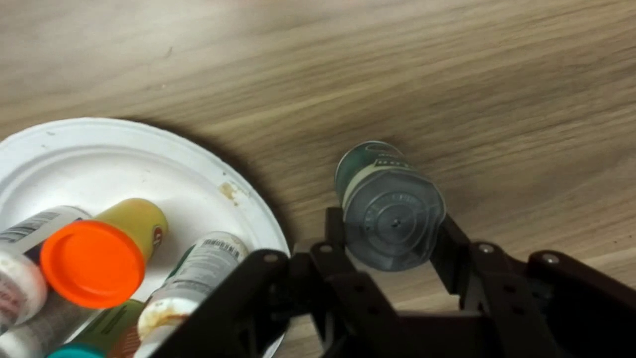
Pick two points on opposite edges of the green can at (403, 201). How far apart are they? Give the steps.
Physical size ≈ 4.1 cm
Endpoints: (342, 214), (441, 194)
Size in pixels = √((441 - 342)² + (214 - 194)²) = 101 px
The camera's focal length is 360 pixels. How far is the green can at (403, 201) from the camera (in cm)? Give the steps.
Distance = focal length × physical size / size in pixels = 360 × 4.1 / 101 = 14.6 cm
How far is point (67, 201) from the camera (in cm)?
23.8
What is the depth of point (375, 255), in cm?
15.6
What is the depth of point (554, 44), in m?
0.207
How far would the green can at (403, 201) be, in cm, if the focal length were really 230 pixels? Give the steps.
Distance = focal length × physical size / size in pixels = 230 × 4.1 / 101 = 9.3 cm
